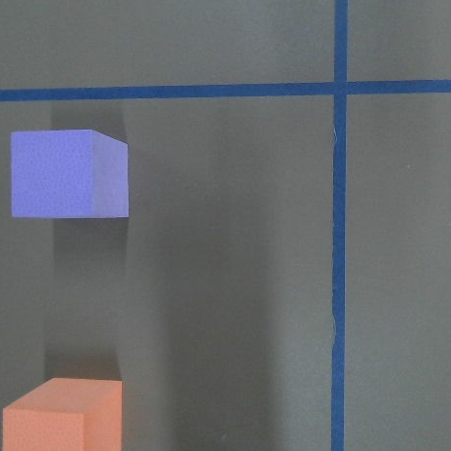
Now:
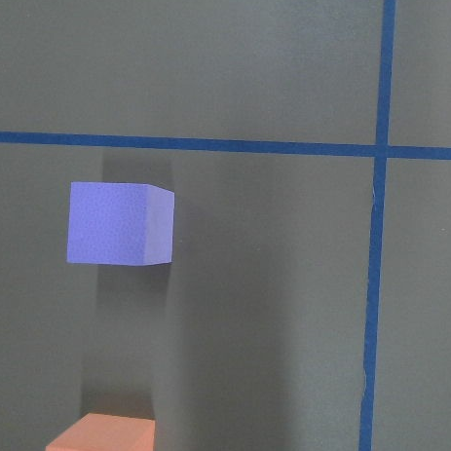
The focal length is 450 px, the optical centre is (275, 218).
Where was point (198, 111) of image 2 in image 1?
[147, 57]
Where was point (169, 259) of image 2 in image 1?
[125, 213]
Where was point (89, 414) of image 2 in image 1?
[53, 378]
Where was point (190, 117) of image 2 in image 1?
[139, 64]
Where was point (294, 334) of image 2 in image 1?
[260, 284]
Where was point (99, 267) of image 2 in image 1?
[53, 225]
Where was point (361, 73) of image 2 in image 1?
[316, 6]
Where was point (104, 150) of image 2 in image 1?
[52, 104]
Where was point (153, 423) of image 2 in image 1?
[120, 383]
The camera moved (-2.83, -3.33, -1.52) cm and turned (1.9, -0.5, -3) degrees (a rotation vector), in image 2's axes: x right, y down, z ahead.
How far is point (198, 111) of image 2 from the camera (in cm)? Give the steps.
Match in image 1: (147, 57)
Lens distortion: small
Without the rotation = (147, 57) rotated by (-1.9, 0.5, 3) degrees = (161, 68)
Parallax in y = 68 - 111 = -43 px
Pixels from centre = 68 - 218 = -150 px
Depth = (focal length * move down - pixels from centre * move ahead) / parallax = (450 * (-3.33) - (-150) * (-1.52)) / (-43) = (-1498.5 - 228) / (-43) = -1726.5 / (-43) = 40.2 cm
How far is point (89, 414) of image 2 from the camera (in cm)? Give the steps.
Match in image 1: (53, 378)
Lens distortion: small
Without the rotation = (53, 378) rotated by (-1.9, 0.5, 3) degrees = (47, 382)
Parallax in x = 47 - 89 = -42 px
Pixels from centre = 47 - 275 = -228 px
Depth = (focal length * move right - pixels from centre * move ahead) / parallax = (450 * (-2.83) - (-228) * (-1.52)) / (-42) = (-1273.5 - 346.56) / (-42) = -1620.06 / (-42) = 38.6 cm
